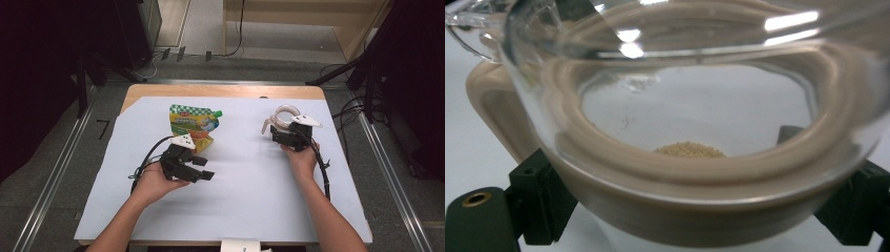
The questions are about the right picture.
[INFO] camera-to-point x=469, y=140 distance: 6 inches
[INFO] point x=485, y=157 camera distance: 6 inches
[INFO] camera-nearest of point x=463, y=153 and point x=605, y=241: point x=605, y=241
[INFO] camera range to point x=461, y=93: 8 inches
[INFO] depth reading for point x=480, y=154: 6 inches
